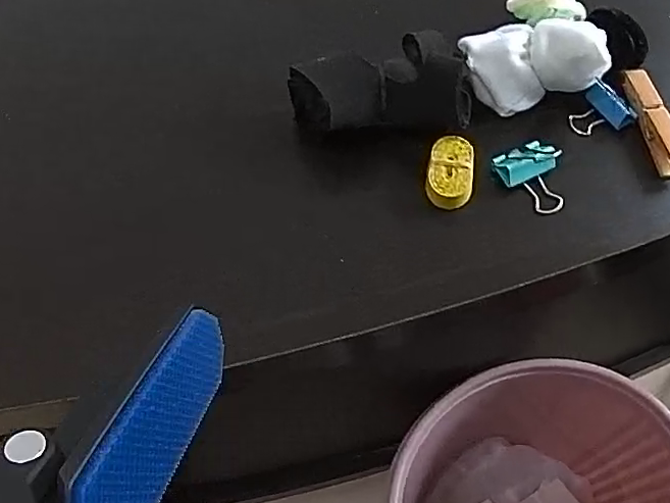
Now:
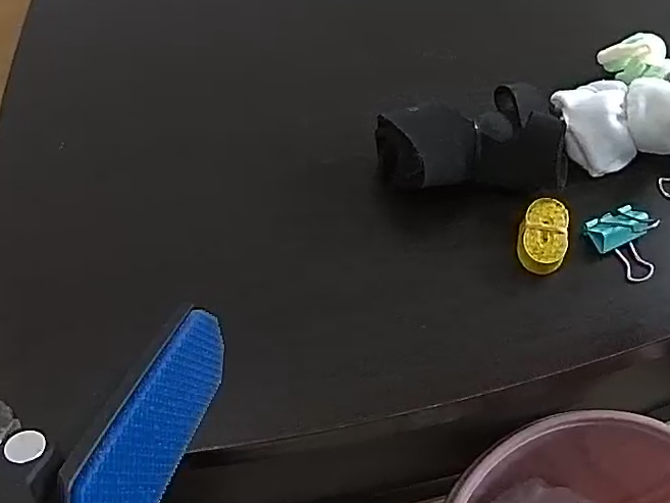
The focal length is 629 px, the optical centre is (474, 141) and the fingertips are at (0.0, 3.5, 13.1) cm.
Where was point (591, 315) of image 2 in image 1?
[501, 247]
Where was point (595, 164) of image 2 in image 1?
[502, 104]
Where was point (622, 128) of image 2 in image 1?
[526, 66]
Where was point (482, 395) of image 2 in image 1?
[393, 325]
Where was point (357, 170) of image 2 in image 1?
[279, 124]
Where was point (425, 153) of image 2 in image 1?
[331, 98]
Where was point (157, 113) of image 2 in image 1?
[93, 87]
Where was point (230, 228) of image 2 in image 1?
[159, 183]
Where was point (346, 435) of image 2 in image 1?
[263, 370]
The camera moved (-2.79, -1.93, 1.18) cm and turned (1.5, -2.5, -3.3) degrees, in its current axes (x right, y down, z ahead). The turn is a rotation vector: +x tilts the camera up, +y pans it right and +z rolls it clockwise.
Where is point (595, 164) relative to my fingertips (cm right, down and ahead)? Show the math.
Same point in image 1: (502, 104)
Lens distortion: small
Without the rotation = (502, 104) rotated by (-1.5, 2.5, 3.3) degrees = (531, 123)
Shift in x = 531 - 595 = -64 px
Pixels from centre = 531 - 474 = 57 px
Depth = (focal length × move right - pixels from centre × move ahead) / shift = (629 × (-2.79) - 57 × 1.18) / (-64) = (-1754.91 - 67.26) / (-64) = -1822.17 / (-64) = 28.5 cm
Right of the camera = (x - centre x) × depth / focal length = (595 - 474) × 28.5 / 629 = 5.5 cm
Down from the camera = (y - centre y) × depth / focal length = (164 - 141) × 28.5 / 629 = 1.0 cm
From the fingertips = (right, down, depth) - fingertips = (5.5, 1.0, 28.5) - (0.0, 3.5, 13.1) = (5.5, -2.5, 15.4) cm
Between the fingers? no
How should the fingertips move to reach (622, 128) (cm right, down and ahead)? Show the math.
Same point in image 1: (526, 66)
Lens distortion: small
Without the rotation = (526, 66) rotated by (-1.5, 2.5, 3.3) degrees = (557, 86)
Shift in x = 557 - 622 = -65 px
Pixels from centre = 557 - 474 = 83 px
Depth = (focal length × move right - pixels from centre × move ahead) / shift = (629 × (-2.79) - 83 × 1.18) / (-65) = (-1754.91 - 97.94) / (-65) = -1852.85 / (-65) = 28.5 cm
Right of the camera ≈ 6.9 cm
Down from the camera ≈ -0.6 cm
From the fingertips = (right, down, depth) - fingertips = (6.9, -0.6, 28.5) - (0.0, 3.5, 13.1) = (6.9, -4.1, 15.4) cm
Between the fingers? no
